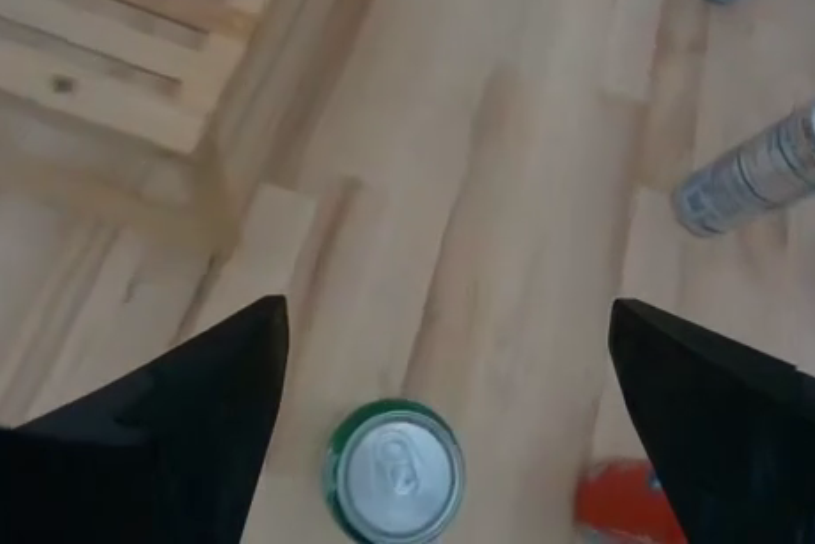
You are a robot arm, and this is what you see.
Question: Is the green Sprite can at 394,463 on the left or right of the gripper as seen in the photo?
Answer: Left.

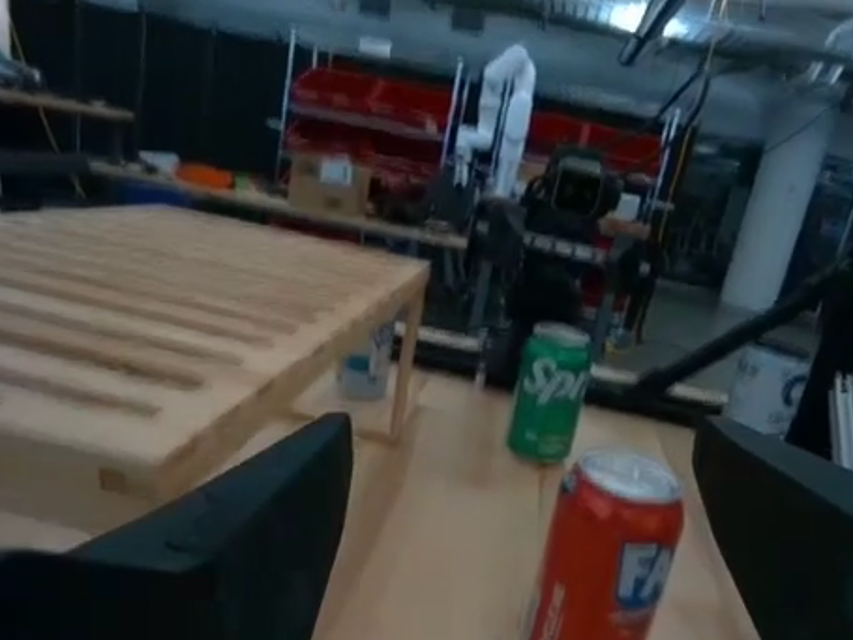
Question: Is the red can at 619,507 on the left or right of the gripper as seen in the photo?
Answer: Right.

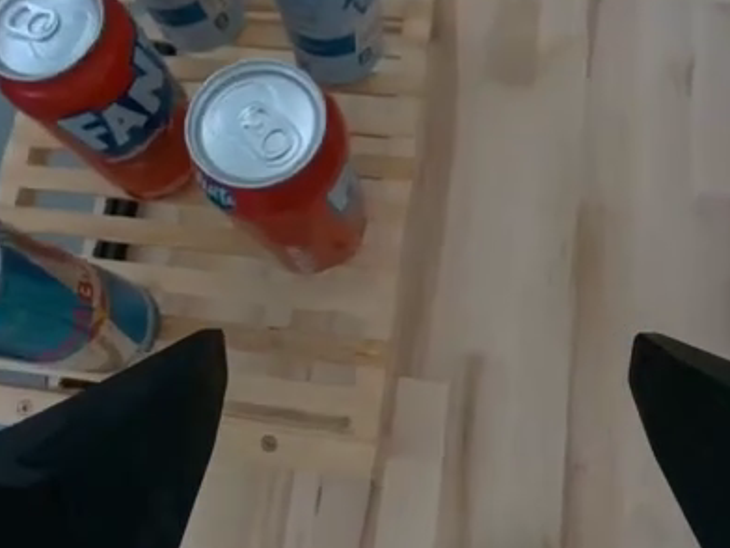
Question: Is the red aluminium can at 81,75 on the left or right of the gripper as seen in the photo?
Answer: Left.

